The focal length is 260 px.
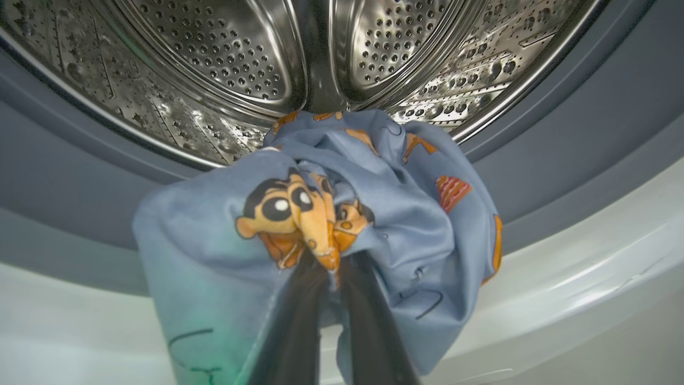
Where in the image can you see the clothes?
(427, 235)

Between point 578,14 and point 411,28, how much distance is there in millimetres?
284

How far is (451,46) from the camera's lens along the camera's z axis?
15.41 inches

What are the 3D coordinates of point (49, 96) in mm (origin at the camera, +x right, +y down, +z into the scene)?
(-137, -42, 117)

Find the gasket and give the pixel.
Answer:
(80,181)

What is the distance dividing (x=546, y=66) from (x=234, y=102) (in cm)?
41.6

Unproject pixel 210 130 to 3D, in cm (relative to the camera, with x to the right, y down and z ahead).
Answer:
(-18.4, -7.7, 37.2)

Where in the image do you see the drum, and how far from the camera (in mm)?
(214, 64), 401 mm

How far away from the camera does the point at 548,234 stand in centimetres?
11.2

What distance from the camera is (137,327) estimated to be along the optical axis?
0.119m

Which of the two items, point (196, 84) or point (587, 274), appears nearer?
point (587, 274)

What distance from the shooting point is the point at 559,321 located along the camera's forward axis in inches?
6.25

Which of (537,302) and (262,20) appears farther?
(262,20)

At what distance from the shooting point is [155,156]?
14.7 centimetres

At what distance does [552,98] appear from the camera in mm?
145

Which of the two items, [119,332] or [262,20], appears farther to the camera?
[262,20]

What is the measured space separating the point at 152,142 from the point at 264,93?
1.022 ft

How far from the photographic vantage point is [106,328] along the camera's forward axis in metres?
0.114

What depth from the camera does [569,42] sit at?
14.8 centimetres

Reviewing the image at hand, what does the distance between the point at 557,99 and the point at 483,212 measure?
0.093 m
